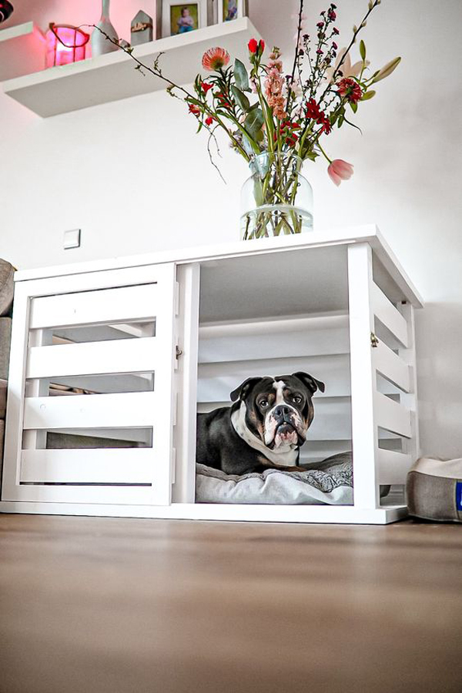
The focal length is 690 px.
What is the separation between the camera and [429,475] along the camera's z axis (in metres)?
1.30

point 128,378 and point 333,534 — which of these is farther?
point 128,378

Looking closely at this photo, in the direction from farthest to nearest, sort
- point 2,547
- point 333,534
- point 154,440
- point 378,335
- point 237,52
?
point 237,52 → point 378,335 → point 154,440 → point 333,534 → point 2,547

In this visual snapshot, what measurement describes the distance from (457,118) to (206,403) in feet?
3.60

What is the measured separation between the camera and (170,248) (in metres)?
2.29

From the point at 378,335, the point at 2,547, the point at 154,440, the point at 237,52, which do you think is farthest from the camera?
the point at 237,52

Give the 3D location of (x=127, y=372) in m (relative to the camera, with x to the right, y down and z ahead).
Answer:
(-0.23, 0.06, 1.50)

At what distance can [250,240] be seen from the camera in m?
1.46

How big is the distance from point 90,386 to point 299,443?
87cm

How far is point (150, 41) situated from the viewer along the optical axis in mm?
2309

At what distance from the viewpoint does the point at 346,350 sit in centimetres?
191

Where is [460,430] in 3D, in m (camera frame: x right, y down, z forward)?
(0.61, 0.22, 1.82)

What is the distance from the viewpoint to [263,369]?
2012mm

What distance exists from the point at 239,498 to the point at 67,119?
1767 mm

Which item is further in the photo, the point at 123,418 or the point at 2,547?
the point at 123,418

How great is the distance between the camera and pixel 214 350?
2061mm

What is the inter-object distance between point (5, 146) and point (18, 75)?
0.27 meters

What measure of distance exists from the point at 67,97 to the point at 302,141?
1165 millimetres

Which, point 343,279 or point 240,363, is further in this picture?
point 240,363

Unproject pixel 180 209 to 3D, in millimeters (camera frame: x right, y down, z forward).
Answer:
(-168, -458, 2297)

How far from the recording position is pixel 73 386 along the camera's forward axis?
2.13 metres

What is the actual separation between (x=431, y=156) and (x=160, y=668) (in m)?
1.94

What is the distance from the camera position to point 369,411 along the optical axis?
50.3 inches
